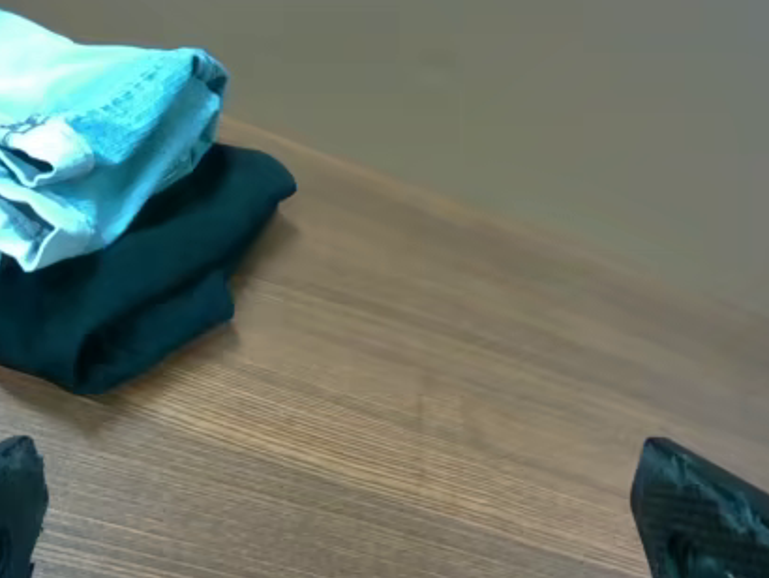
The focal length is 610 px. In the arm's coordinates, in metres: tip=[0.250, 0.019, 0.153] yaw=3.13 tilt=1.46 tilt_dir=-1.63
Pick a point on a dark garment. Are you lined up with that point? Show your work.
Dark garment: pixel (77, 323)
Going straight down, the gripper lands: below the picture
Error right in the picture ≈ -0.078 m
Error up in the picture ≈ 0.146 m
Picture right, in the arm's axes = (cos(yaw), sin(yaw)) = (cos(3.13), sin(3.13)) = (-1.000, 0.012)
Picture up, in the arm's axes = (-sin(yaw), cos(yaw)) = (-0.012, -1.000)
Move = error right × picture right + error up × picture up = -0.078 × (-1.000, 0.012) + 0.146 × (-0.012, -1.000) = (0.076, -0.147) m
Target = tip + move = (0.250, 0.019) + (0.076, -0.147) = (0.326, -0.128) m
Length of the move = √(0.076² + (-0.147)²) = 0.165 m
Lined up (within 0.02 m)? 0.165 ≥ 0.02, so no
